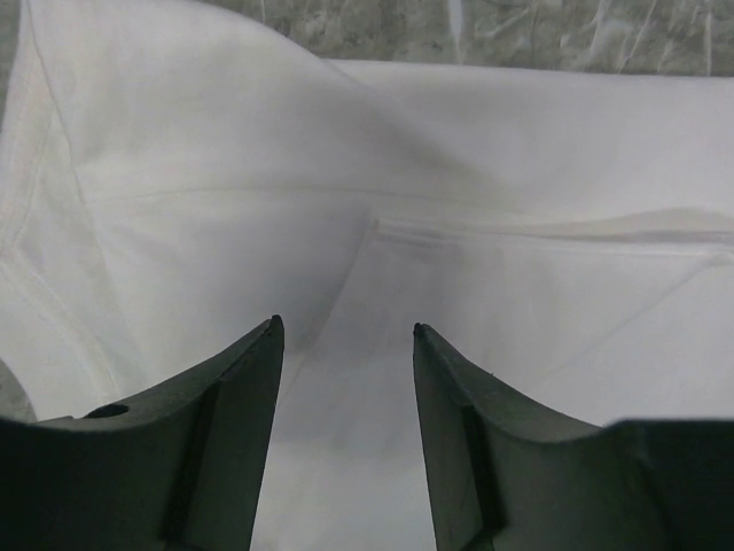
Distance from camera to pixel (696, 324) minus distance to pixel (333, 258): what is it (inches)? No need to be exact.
2 inches

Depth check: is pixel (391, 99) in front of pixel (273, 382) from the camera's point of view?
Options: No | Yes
No

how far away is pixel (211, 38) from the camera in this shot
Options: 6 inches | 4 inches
6 inches

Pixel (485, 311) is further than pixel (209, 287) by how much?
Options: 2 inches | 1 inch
1 inch

